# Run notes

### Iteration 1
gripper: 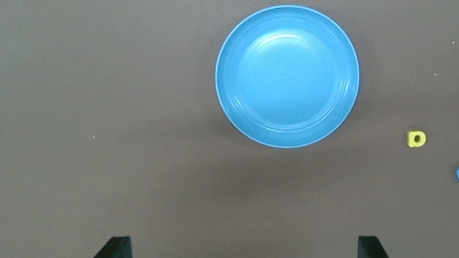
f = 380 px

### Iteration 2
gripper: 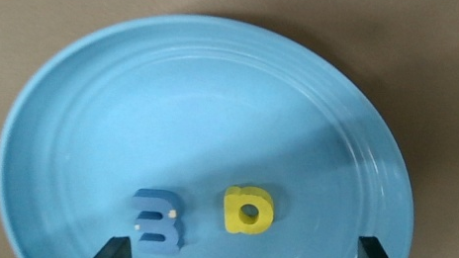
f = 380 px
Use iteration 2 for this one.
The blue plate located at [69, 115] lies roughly 104 mm from the fingertips.
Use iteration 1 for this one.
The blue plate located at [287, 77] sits 391 mm from the gripper's fingertips.
